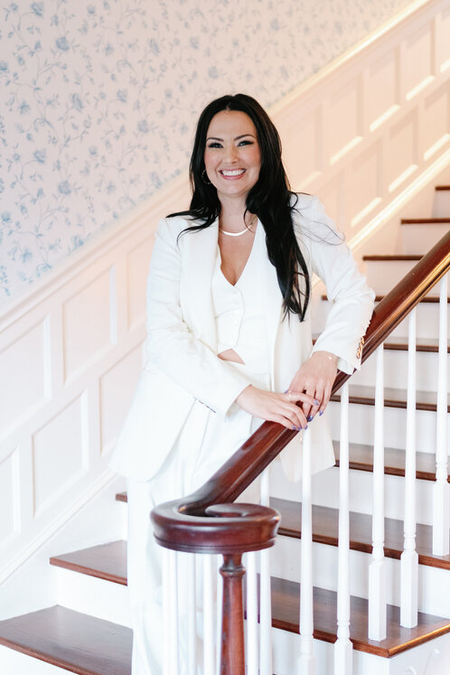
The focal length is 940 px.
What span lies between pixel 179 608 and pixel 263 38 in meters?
2.67

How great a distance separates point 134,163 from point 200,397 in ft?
5.10

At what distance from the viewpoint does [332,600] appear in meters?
2.56

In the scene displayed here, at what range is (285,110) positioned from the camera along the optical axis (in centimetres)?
375

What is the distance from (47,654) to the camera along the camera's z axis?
264 cm

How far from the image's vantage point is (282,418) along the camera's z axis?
1.91 metres

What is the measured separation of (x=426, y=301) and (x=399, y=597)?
4.94ft

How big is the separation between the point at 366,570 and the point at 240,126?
1.26 metres

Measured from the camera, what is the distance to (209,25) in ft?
11.6

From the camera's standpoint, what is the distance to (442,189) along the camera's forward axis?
4.37m

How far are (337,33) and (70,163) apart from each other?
153 centimetres

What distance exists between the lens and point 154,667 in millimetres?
2080

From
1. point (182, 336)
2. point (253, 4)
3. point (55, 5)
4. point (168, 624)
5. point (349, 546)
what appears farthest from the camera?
point (253, 4)

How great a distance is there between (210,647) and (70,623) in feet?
4.58

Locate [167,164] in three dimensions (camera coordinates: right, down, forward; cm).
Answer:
(-21, -63, 342)

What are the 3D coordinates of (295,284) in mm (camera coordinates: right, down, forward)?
(160, -120, 2121)

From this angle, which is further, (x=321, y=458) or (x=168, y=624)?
(x=321, y=458)

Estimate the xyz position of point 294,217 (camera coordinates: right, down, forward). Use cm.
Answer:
(16, -28, 218)

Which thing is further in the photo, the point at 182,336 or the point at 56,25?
the point at 56,25

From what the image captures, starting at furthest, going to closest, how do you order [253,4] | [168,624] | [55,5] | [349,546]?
[253,4], [55,5], [349,546], [168,624]

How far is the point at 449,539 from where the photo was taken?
2.59 metres

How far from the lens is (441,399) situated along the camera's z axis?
2442 mm
